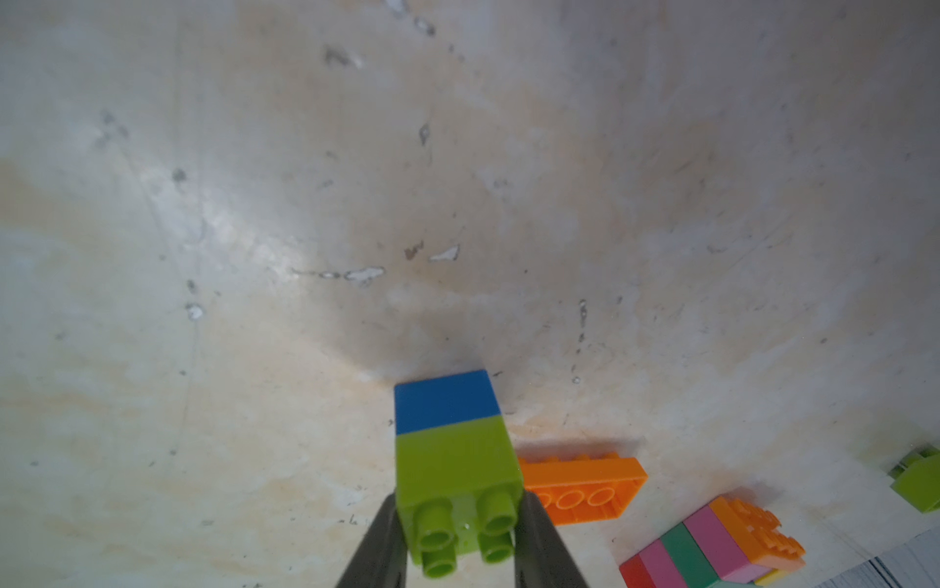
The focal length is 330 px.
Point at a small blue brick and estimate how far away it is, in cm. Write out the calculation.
Position in the image: (455, 399)
Endpoints: (395, 410), (493, 390)
Span in pixels = √((493 - 395)² + (410 - 390)²) = 100 px
Real span ≈ 2.7 cm
Distance from the camera = focal length × real span / span in pixels = 330 × 2.7 / 100 = 8.9 cm
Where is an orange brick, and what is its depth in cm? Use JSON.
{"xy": [585, 491], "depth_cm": 13.4}
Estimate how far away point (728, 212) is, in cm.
8.4
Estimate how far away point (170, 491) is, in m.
0.10
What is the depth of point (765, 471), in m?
0.19
